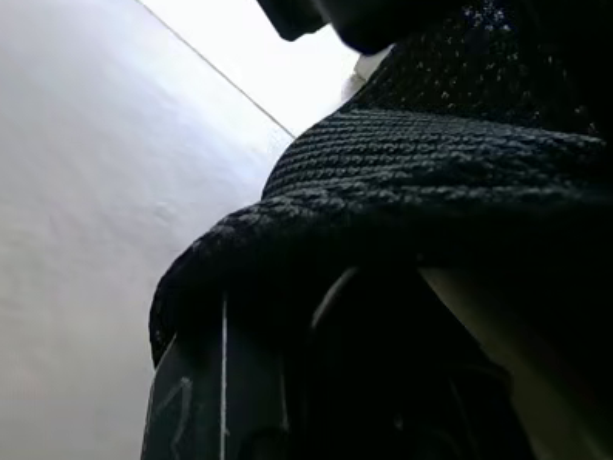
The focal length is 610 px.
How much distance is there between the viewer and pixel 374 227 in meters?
0.061

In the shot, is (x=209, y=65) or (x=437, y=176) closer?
(x=437, y=176)

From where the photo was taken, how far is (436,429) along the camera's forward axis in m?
0.065

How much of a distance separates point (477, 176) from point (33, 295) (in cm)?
12.9

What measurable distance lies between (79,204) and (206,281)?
136 mm

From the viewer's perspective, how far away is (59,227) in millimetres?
177

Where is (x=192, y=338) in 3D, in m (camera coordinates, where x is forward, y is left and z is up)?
(0.064, 0.012, -0.011)

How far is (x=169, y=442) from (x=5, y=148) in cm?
16.8

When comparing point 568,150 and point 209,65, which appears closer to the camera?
point 568,150

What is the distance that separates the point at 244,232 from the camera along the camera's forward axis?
65 mm

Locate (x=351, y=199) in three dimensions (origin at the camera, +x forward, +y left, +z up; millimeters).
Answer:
(63, -4, 3)

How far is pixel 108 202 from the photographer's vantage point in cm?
19.2

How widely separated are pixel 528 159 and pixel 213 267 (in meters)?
0.035

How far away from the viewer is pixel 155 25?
12.33 inches

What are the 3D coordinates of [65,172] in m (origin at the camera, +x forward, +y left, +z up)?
(0.195, 0.080, 0.019)

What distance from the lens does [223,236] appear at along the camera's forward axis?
2.60 inches

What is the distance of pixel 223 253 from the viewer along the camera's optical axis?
65mm

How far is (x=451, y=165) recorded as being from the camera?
65mm
